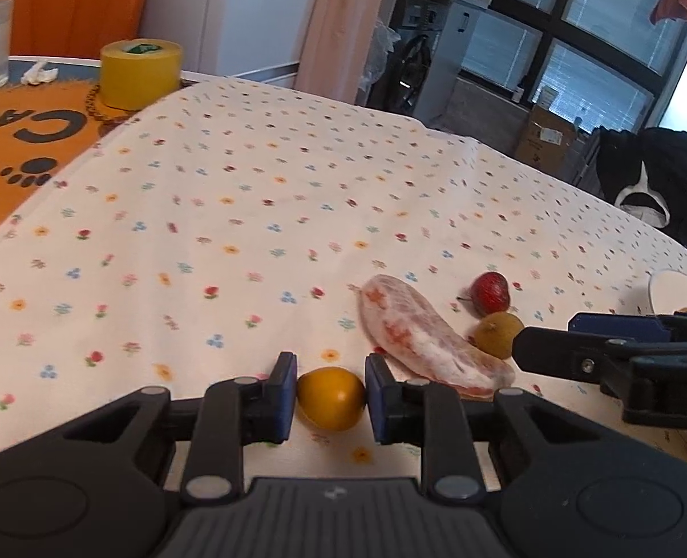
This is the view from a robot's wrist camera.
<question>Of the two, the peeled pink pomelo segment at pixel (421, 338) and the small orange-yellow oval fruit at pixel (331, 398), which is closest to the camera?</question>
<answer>The small orange-yellow oval fruit.</answer>
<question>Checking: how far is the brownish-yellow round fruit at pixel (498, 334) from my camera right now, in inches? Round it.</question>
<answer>Roughly 8 inches.</answer>
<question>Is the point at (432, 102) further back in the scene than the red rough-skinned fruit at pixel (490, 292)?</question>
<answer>Yes.</answer>
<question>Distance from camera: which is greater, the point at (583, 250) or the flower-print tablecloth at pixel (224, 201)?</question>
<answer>The point at (583, 250).</answer>
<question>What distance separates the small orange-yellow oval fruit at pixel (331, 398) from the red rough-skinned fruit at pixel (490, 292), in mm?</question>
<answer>Roughly 131 millimetres.</answer>
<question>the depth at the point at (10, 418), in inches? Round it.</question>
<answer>Roughly 5 inches.</answer>
